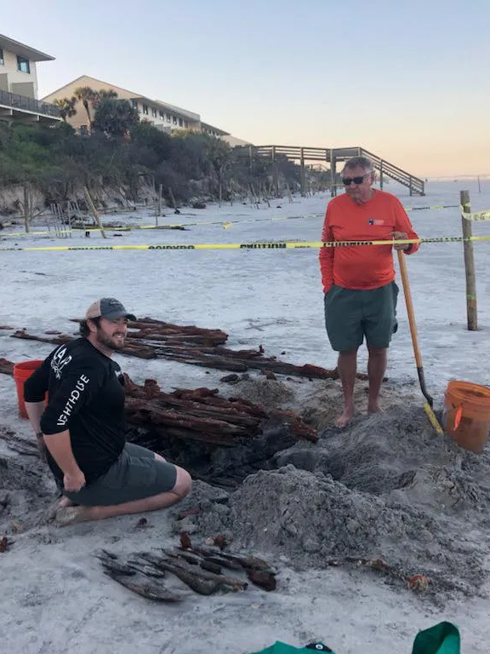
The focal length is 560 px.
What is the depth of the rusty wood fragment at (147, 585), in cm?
284.6
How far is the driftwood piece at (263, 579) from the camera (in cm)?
286.7
